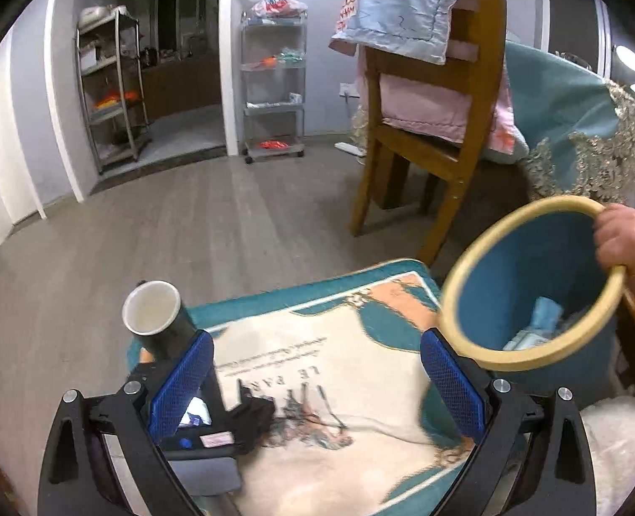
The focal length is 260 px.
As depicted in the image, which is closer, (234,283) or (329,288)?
(329,288)

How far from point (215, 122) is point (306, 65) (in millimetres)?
1314

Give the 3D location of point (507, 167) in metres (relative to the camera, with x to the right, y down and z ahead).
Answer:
(0.468, -0.225, 0.483)

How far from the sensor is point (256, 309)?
39.1cm

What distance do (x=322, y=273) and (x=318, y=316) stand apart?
0.385 metres

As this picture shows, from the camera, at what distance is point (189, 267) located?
769 millimetres

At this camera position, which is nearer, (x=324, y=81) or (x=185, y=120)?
(x=324, y=81)

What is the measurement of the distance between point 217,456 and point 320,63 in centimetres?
173.3

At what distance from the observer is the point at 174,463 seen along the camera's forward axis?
0.142 metres

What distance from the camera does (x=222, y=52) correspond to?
0.993m

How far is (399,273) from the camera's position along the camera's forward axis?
457mm

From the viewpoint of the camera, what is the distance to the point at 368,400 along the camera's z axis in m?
0.299

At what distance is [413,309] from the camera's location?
1.323 feet

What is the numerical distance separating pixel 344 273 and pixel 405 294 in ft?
1.199

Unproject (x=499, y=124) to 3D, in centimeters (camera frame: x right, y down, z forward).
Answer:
(33.5, -24.7, 34.0)

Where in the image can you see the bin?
(530, 282)

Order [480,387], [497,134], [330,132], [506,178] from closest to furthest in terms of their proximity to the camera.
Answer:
[480,387] < [497,134] < [506,178] < [330,132]

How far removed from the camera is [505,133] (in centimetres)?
33.8
